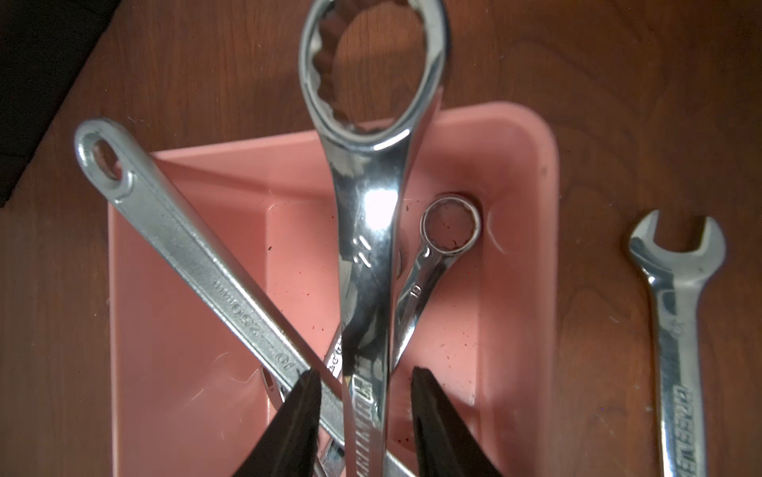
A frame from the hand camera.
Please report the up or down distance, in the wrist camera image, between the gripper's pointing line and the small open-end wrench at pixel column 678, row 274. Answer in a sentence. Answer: Jog 24 mm up.
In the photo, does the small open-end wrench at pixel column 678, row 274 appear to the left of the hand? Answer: No
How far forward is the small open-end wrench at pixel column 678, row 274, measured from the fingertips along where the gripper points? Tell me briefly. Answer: About 32 mm, forward only.
